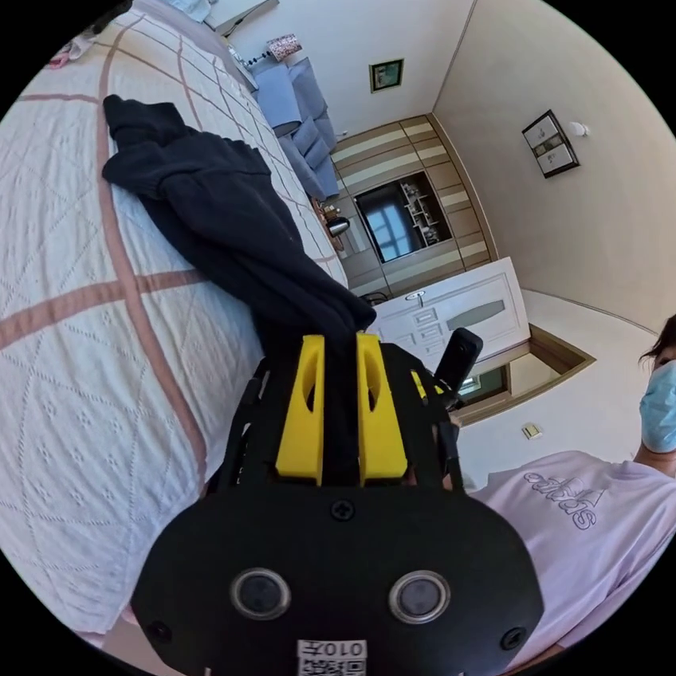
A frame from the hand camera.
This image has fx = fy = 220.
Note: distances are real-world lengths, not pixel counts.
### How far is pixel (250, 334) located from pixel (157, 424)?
0.14 meters

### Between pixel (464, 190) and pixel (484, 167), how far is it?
0.67 meters

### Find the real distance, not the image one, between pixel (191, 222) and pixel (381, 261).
4.02 meters

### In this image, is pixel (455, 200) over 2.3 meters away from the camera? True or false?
true

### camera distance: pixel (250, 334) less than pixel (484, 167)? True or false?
true

